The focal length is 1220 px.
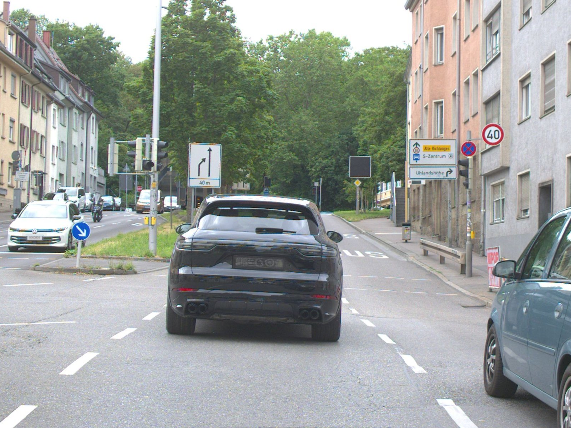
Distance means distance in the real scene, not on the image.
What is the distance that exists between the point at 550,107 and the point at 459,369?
826 inches

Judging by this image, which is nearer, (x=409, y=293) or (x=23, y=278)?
(x=23, y=278)

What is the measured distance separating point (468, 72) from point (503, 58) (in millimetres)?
8255

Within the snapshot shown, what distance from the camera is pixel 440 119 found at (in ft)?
167

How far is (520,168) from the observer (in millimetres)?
36152

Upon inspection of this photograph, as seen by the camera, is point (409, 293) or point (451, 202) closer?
point (409, 293)

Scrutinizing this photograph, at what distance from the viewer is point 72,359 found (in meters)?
11.0

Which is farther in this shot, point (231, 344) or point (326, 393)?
point (231, 344)

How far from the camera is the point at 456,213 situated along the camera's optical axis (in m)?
49.7

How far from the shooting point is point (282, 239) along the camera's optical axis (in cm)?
1271

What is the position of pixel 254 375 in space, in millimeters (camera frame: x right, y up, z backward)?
(-269, -1400, -10680)

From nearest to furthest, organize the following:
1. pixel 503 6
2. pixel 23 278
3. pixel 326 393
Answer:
pixel 326 393, pixel 23 278, pixel 503 6

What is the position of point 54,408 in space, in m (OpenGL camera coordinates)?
(-1.61, -1.35, -8.50)

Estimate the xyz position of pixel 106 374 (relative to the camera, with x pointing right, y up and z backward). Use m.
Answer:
(-1.49, -1.33, -10.14)

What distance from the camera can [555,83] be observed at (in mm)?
31902

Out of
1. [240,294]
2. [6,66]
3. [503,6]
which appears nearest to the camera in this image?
[240,294]

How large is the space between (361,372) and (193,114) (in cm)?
3717

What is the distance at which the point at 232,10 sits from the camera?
4913 centimetres

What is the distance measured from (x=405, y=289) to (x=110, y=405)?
65.5ft

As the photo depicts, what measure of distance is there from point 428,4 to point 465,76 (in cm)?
1454

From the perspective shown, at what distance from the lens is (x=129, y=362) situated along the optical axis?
10968mm

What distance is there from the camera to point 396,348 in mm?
13699

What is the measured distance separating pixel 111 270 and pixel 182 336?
1377 cm
